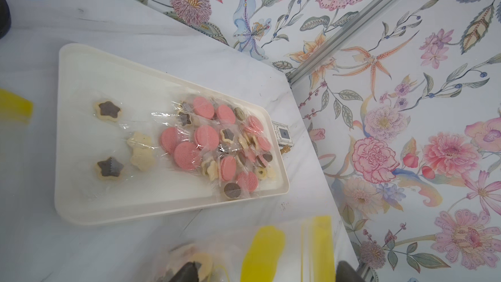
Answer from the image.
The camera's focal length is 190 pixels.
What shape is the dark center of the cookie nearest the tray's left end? A star
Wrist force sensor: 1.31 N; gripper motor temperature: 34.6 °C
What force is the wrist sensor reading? 1.31 N
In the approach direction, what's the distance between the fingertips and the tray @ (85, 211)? around 10.5 cm
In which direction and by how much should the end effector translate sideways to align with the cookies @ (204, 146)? left 10.4 cm
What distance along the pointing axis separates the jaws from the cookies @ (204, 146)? around 23.2 cm
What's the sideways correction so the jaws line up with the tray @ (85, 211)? left 20.1 cm
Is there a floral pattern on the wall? Yes, it has flowers and leaves.
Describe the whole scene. A shallow off-white tray holding wrapped cookies, some pink and round and others with dark centers, sits on a white marbled surface. Behind it is a pale wall covered with colorful flowers and leaves. Blurry yellow and clear parts, likely the gripper's, show near the bottom of the view.
